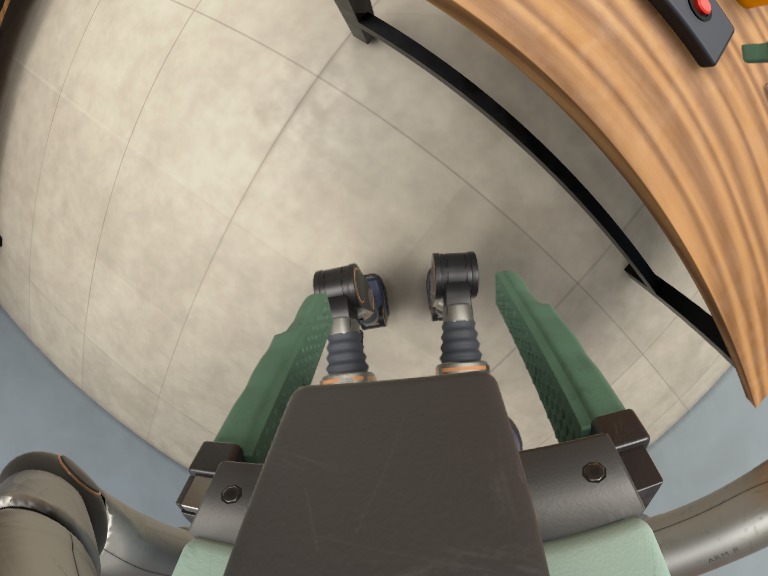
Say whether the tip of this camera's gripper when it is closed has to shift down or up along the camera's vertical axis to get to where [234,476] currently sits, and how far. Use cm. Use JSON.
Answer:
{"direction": "down", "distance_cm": 3.4}

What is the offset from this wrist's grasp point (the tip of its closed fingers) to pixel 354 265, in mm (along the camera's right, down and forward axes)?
(-85, -60, 683)

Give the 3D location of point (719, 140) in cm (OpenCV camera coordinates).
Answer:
(47.3, -20.8, 30.0)

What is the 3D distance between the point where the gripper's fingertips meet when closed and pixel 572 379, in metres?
0.10

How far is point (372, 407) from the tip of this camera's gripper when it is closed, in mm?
125

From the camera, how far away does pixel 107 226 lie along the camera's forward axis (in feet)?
4.05

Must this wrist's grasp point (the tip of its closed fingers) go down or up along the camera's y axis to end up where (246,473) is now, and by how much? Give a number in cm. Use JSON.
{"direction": "down", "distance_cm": 3.3}

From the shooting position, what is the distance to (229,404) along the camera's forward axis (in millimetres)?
1595

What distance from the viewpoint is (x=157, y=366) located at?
154.0cm

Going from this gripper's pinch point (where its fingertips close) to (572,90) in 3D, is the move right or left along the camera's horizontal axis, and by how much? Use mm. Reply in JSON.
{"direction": "right", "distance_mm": 198}

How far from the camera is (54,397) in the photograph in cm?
152.9

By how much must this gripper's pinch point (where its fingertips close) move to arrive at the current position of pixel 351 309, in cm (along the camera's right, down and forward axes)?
(-9.1, 4.6, 66.2)

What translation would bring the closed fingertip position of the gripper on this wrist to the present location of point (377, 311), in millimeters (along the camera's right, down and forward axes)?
(-35, 72, 981)

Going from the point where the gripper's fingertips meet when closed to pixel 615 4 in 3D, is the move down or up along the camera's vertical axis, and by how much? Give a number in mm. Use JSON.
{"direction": "up", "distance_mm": 343}

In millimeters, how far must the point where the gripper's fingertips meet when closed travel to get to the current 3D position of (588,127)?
358

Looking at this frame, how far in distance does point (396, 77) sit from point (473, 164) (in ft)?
1.25

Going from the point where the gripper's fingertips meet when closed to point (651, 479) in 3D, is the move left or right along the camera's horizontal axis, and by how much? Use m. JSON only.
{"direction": "right", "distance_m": 0.042}

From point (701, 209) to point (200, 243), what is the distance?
4.867 feet

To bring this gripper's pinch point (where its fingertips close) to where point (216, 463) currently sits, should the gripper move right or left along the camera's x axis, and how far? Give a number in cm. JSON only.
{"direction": "left", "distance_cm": 5.5}

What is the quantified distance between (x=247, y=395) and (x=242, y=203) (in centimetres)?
122.1
